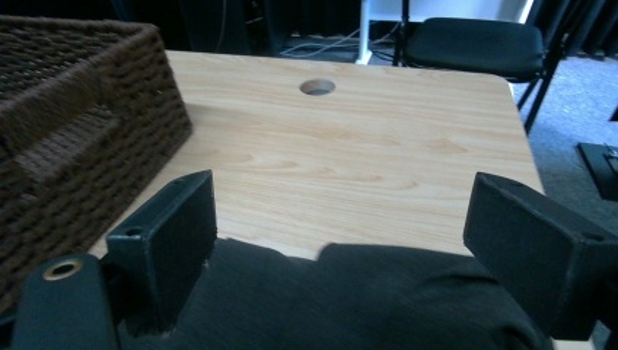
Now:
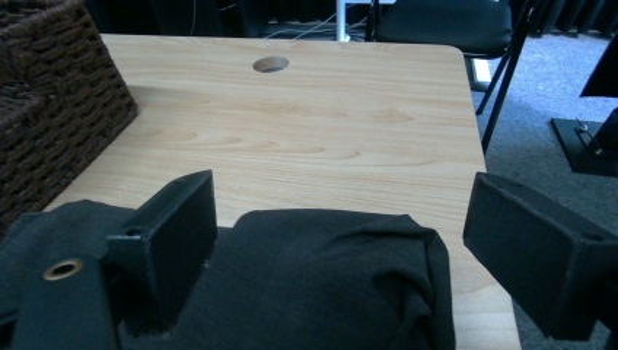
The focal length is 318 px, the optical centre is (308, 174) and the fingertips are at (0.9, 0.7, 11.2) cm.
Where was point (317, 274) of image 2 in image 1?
[419, 320]
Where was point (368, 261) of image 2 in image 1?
[476, 312]
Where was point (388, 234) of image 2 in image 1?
[478, 278]
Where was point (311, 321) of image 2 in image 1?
out of view
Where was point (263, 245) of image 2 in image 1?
[345, 280]
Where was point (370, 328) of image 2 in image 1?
out of view
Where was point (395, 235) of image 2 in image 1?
[485, 280]
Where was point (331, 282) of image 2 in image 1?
[441, 330]
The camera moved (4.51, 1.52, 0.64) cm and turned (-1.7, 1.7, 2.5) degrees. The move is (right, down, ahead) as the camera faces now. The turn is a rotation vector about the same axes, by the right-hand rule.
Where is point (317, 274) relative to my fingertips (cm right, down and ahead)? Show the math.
In image 1: (419, 320)
Lens distortion: small
Corrected for the turn = (419, 320) rotated by (1.7, -1.7, -2.5) degrees = (413, 303)
Disparity in x = 413 − 317 = 96 px
Pixels from centre = 413 − 308 = 105 px
Depth = (focal length × move right − pixels from centre × move ahead) / disparity = (318 × 4.51 − 105 × 0.64) / 96 = (1434.18 − 67.2) / 96 = 1366.98 / 96 = 14.2 cm
Right of the camera = (x − centre x) × depth / focal length = (317 − 308) × 14.2 / 318 = 0.4 cm
Down from the camera = (y − centre y) × depth / focal length = (274 − 174) × 14.2 / 318 = 4.5 cm
From the fingertips = (right, down, depth) − fingertips = (0.4, 4.5, 14.2) − (0.9, 0.7, 11.2) = (-0.5, 3.8, 3.0) cm
Would closing now pinch that exact spot? no
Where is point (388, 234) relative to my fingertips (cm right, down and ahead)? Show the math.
In image 1: (478, 278)
Lens distortion: small
Corrected for the turn = (478, 278) rotated by (1.7, -1.7, -2.5) degrees = (469, 259)
Disparity in x = 469 − 388 = 81 px
Pixels from centre = 469 − 308 = 161 px
Depth = (focal length × move right − pixels from centre × move ahead) / disparity = (318 × 4.51 − 161 × 0.64) / 81 = (1434.18 − 103.04) / 81 = 1331.14 / 81 = 16.4 cm
Right of the camera = (x − centre x) × depth / focal length = (388 − 308) × 16.4 / 318 = 4.1 cm
Down from the camera = (y − centre y) × depth / focal length = (234 − 174) × 16.4 / 318 = 3.1 cm
From the fingertips = (right, down, depth) − fingertips = (4.1, 3.1, 16.4) − (0.9, 0.7, 11.2) = (3.2, 2.4, 5.2) cm
Would closing now pinch that exact spot? no
